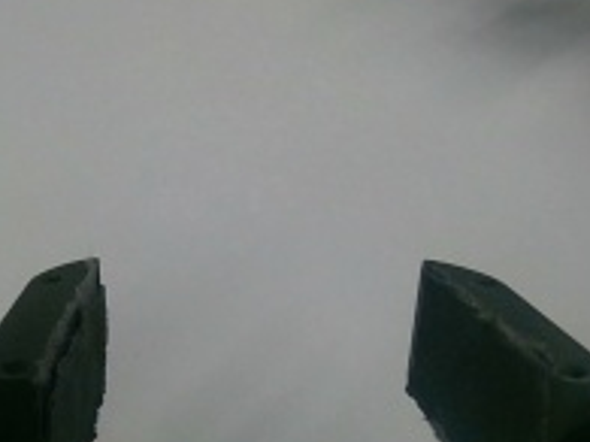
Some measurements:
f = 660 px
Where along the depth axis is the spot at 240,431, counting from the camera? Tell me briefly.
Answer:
Estimated at 181mm.
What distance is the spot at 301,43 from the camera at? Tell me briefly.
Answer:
That's 323mm.
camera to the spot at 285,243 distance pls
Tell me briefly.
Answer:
That's 233mm.
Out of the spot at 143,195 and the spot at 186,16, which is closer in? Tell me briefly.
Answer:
The spot at 143,195, I think.
